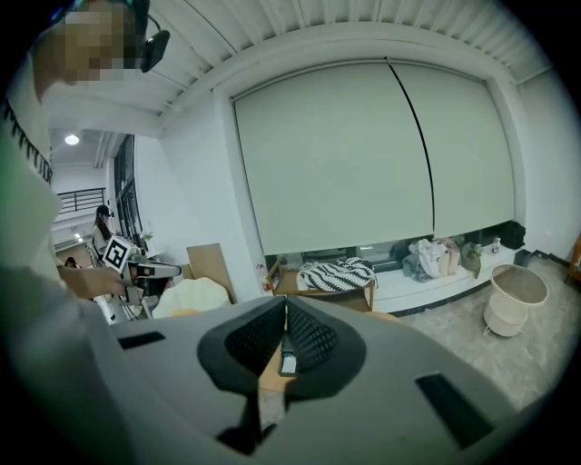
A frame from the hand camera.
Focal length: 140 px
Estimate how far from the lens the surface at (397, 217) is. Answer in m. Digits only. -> 1.001
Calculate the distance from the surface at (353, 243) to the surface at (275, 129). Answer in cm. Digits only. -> 130.6
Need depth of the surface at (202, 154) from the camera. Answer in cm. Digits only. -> 118.8
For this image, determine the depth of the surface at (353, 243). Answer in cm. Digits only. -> 116.4
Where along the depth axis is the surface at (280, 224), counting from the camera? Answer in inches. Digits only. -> 52.3
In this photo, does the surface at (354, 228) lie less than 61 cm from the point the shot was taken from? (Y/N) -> N
